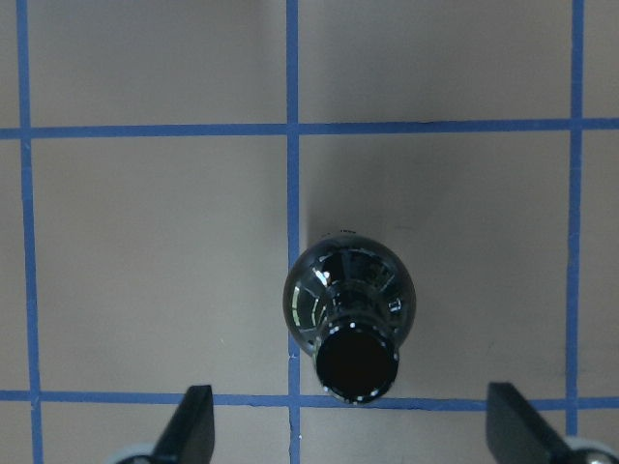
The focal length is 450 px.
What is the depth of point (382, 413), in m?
0.40
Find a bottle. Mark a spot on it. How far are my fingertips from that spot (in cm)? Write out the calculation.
Where the fingertips would meet: pixel (346, 394), depth ~ 16.0 cm
Bottle: pixel (360, 321), depth ~ 14.6 cm
Ahead = object depth - fingertip depth = 14.6 - 16.0 = -1.4 cm
Right of the fingertips ~ 0.3 cm
Down from the fingertips ~ -2.9 cm
Straight-line distance = sqrt(ahead**2 + right**2 + down**2) = sqrt((-1.4)**2 + 0.3**2 + (-2.9)**2) = 3.2 cm
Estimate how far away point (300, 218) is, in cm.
39.1
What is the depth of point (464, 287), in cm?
38.8
